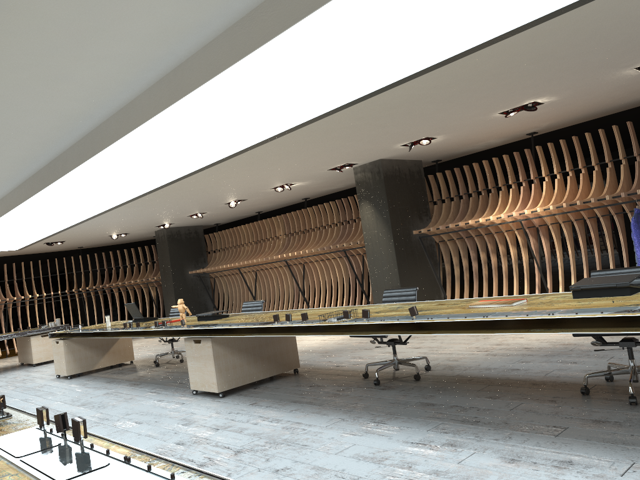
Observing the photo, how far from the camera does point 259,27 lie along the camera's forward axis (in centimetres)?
325

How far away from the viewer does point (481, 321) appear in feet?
12.5

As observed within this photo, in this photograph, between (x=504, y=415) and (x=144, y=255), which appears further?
(x=144, y=255)

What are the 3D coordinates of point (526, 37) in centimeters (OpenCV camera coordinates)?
(166, -155, 445)

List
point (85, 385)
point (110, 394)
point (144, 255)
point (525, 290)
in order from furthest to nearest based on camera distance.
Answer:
point (144, 255)
point (525, 290)
point (85, 385)
point (110, 394)

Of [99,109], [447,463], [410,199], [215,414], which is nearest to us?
[447,463]

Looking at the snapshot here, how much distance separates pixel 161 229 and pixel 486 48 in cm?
1163

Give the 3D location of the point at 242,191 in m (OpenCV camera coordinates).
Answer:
(-1.44, -0.72, 10.31)

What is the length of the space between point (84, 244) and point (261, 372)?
11484 mm

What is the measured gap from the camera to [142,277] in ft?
52.7

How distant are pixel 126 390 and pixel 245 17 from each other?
5.35 meters

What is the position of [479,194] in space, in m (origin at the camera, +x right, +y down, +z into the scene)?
(4.72, -1.06, 16.39)

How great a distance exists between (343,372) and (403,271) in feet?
10.4

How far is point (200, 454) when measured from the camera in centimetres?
397

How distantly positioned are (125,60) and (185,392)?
13.1ft

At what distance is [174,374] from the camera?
307 inches

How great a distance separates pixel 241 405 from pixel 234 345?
0.80 m

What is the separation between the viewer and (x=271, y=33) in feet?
10.4

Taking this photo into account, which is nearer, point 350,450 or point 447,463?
point 447,463

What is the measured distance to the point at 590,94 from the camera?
6702 millimetres

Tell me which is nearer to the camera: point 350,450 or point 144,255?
point 350,450

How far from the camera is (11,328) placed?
593 inches

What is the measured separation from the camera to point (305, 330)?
4.83m
